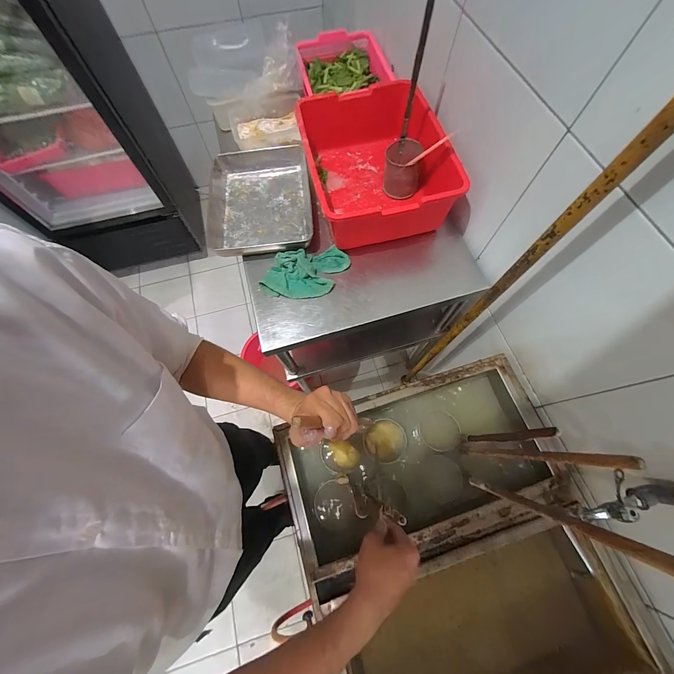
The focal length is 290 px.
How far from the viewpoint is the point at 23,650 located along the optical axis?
0.600 feet

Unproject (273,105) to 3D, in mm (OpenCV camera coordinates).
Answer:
(-201, -738, 924)

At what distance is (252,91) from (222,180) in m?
0.30

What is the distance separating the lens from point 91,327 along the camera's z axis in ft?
0.80

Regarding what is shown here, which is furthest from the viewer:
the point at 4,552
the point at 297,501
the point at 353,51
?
the point at 353,51

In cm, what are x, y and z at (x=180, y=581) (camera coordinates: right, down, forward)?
(-19.2, 29.9, 35.4)

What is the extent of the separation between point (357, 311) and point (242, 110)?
2.555 ft

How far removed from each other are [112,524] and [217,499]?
0.582 ft

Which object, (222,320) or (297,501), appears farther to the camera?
(222,320)

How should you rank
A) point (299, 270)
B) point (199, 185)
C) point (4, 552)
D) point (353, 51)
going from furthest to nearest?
1. point (199, 185)
2. point (353, 51)
3. point (299, 270)
4. point (4, 552)

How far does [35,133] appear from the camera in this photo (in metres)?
1.05

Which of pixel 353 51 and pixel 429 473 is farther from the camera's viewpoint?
pixel 353 51

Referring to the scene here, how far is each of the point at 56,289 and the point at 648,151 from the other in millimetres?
603

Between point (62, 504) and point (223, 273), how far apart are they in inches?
67.12

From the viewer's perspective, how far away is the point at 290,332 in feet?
2.33

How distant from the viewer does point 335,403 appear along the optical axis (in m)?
0.39

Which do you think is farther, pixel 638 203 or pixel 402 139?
pixel 402 139

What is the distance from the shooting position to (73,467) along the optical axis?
0.740ft

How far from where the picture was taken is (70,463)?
0.22 m

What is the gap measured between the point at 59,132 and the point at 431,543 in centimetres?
175.7

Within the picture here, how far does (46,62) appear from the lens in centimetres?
93.9

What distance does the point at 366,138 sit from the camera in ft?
2.92

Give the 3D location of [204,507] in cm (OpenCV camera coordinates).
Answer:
(-17.5, 22.5, 38.1)
